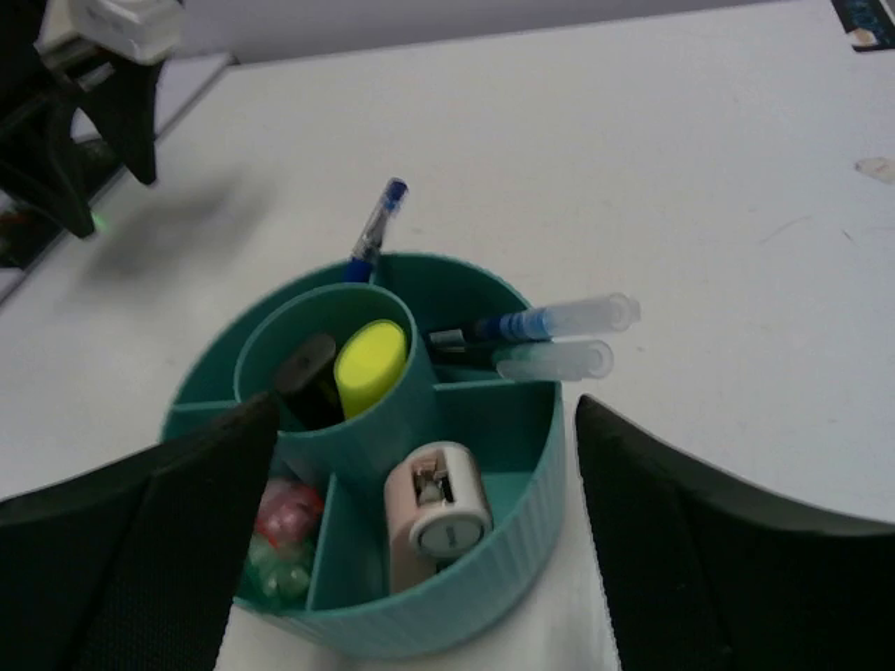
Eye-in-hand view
Question: fingertips to the marker at [604, 313] under 0.1 m? Answer yes or no.
Answer: Yes.

Question: Please check if the fingers are aligned to the teal organizer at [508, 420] within 0.037 m. Answer yes or no.
Answer: No.

Question: Find the left/right offset of the blue pen at [365, 255] relative to the tips of the gripper. Report lengths in metres.
Answer: 0.029 m left or so.

Question: To grab the yellow cap, do I steer left or right?
Answer: Left, judging by the image.

Question: How far ahead of the fingertips, along the gripper's axis, is the teal organizer (metres)?
Answer: Roughly 0.028 m ahead of the tips.

Question: How far away does the yellow cap sit from the point where this was shot (metres)?
Answer: Around 0.158 m.

